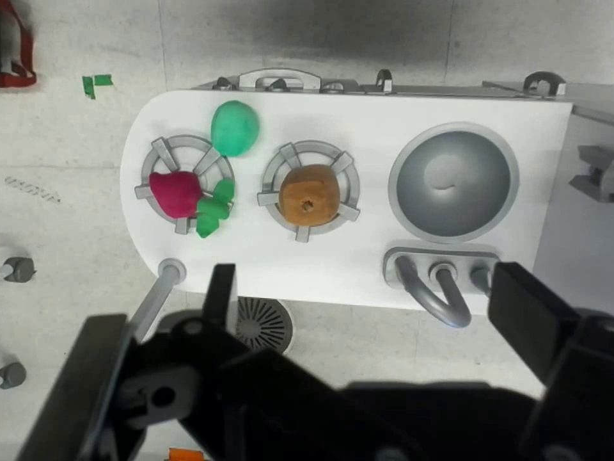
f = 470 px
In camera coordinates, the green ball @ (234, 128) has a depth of 57 cm.
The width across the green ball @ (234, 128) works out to 6 cm.
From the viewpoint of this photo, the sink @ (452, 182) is 63 cm away.
